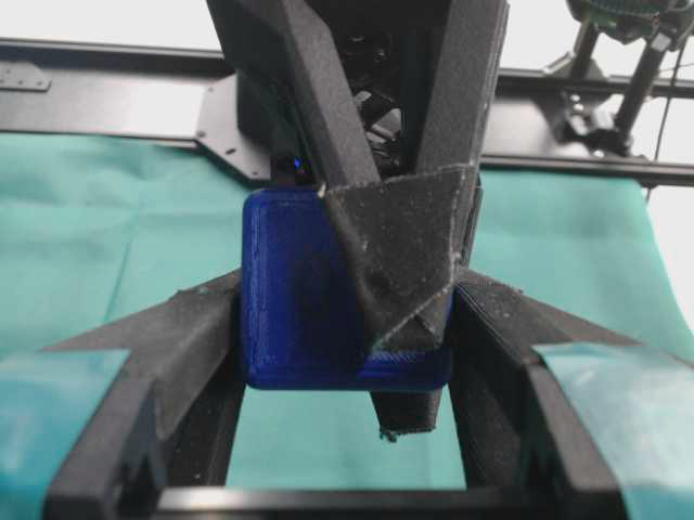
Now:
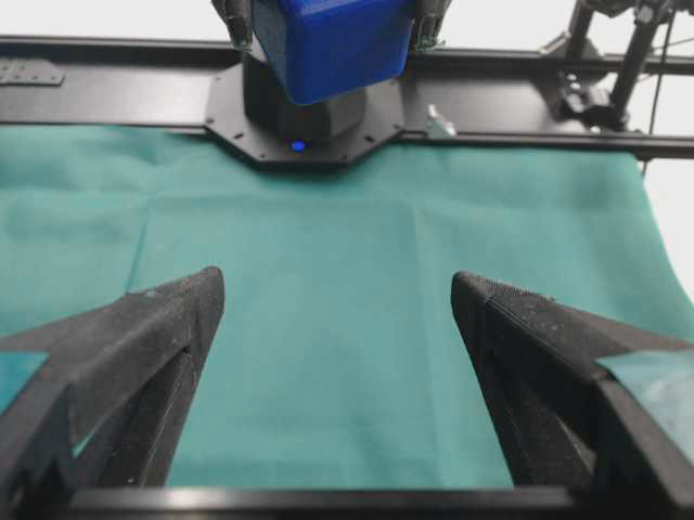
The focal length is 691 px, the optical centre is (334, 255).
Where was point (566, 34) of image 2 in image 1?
[571, 54]
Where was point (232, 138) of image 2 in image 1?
[224, 153]
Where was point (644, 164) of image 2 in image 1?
[648, 191]
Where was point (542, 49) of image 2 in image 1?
[546, 68]
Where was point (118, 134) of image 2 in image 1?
[105, 146]
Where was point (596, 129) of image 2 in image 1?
[600, 153]
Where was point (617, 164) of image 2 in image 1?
[621, 190]
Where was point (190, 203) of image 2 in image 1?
[178, 220]
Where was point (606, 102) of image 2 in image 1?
[611, 125]
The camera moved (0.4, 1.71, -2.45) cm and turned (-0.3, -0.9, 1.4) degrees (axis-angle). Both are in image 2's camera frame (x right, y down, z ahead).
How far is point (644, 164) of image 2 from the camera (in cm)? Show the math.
Match in image 1: (648, 191)
Lens distortion: small
Without the rotation = (648, 191) rotated by (0.3, 0.9, -1.4) degrees = (660, 179)
Shift in x = 660 - 644 = 16 px
Pixels from centre = 660 - 334 = 326 px
Depth = (focal length * move right - pixels from centre * move ahead) / shift = (691 * 0.4 - 326 * (-2.45)) / 16 = (276.4 - (-798.7)) / 16 = 1075.1 / 16 = 67.2 cm
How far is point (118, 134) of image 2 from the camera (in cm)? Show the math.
Match in image 1: (105, 146)
Lens distortion: small
Without the rotation = (105, 146) rotated by (0.3, 0.9, -1.4) degrees = (114, 148)
Shift in y = 148 - 134 = 14 px
Pixels from centre = 148 - 255 = -107 px
Depth = (focal length * move down - pixels from centre * move ahead) / shift = (691 * 1.71 - (-107) * (-2.45)) / 14 = (1181.61 - 262.15) / 14 = 919.46 / 14 = 65.7 cm
